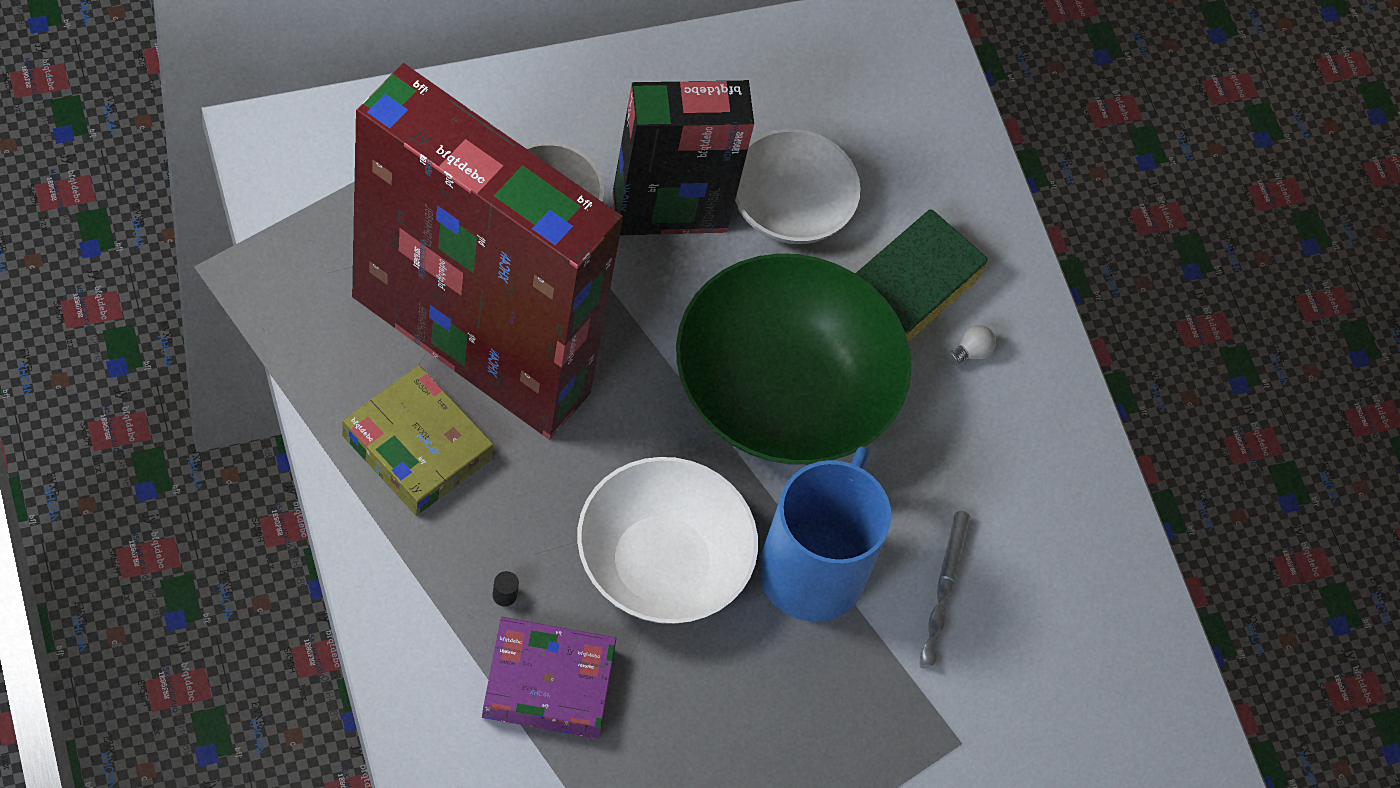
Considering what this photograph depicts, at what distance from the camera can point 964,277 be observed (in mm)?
2208

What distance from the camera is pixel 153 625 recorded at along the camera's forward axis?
2.968 metres

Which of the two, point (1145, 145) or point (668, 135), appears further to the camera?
point (1145, 145)

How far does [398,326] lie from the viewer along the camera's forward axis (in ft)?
7.067

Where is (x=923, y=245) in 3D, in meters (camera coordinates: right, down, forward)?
(0.175, -0.116, 2.217)

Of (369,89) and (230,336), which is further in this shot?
(230,336)

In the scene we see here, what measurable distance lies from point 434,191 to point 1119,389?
4.764 ft

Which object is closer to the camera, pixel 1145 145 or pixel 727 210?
pixel 727 210

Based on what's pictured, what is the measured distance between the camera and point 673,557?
6.880ft

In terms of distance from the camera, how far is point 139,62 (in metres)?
3.281

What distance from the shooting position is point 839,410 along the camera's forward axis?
2.169 metres

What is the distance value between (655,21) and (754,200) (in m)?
0.378

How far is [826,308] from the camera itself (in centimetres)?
218.9

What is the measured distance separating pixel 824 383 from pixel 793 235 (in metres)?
0.131

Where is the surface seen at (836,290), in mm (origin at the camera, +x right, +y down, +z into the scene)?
(105, -80, 2181)

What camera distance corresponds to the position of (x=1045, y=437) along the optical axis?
2186 mm

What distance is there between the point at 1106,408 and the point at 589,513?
1.396ft

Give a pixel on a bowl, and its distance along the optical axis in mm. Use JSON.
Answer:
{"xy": [793, 358], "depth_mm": 2187}
